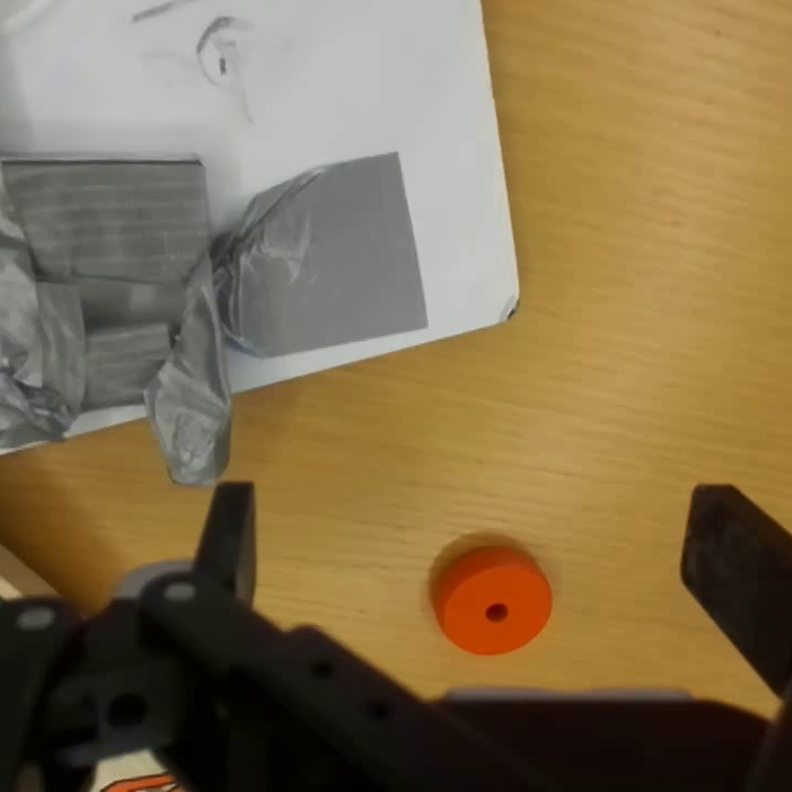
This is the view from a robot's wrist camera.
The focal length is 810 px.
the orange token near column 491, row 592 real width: 3.6 centimeters
